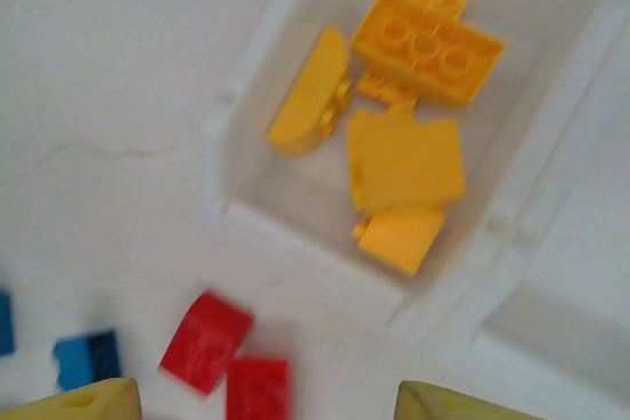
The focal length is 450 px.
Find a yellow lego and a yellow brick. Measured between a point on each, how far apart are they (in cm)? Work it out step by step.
Yellow lego: pixel (319, 96), depth: about 21.6 cm
Yellow brick: pixel (398, 238), depth: about 20.4 cm
Offset in the image plane: about 7.7 cm
Depth offset = 21.6 - 20.4 = 1.2 cm
Total distance = sqrt(offset in the image plane^2 + depth offset^2) = sqrt(7.7^2 + 1.2^2) = 7.8 cm
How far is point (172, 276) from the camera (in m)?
0.26
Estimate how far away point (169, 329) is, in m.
0.26
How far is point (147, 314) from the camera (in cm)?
26.3
